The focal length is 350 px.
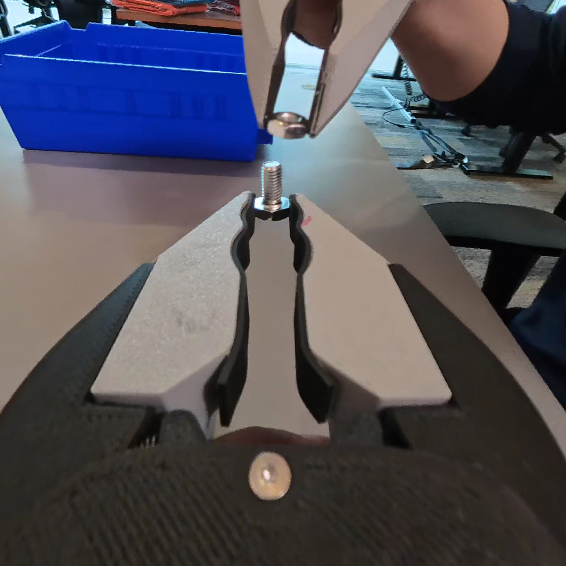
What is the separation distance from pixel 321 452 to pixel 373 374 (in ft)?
0.066

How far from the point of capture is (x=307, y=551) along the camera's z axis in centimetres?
4.9

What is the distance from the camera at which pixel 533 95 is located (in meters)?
0.263

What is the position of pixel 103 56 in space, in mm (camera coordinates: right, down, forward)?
(-263, -329, 465)

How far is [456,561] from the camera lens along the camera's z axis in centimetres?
4.9

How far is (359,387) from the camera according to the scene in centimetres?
6.9

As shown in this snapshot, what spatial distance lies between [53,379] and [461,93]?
12.57 inches

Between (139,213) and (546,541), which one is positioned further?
(139,213)

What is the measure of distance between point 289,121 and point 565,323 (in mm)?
325

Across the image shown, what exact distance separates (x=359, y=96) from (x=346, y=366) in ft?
11.595

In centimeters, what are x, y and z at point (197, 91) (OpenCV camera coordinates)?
(-8.6, -19.3, 32.9)

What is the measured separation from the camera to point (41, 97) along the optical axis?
0.326 meters

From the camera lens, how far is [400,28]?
0.223 metres

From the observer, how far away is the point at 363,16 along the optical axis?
0.109 meters

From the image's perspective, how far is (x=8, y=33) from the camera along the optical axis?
125.49 inches

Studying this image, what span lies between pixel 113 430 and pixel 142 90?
1.179ft

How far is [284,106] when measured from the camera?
1.825ft

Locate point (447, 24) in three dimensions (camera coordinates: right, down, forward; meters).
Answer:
(0.113, -0.177, 0.221)

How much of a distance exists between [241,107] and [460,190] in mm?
1935
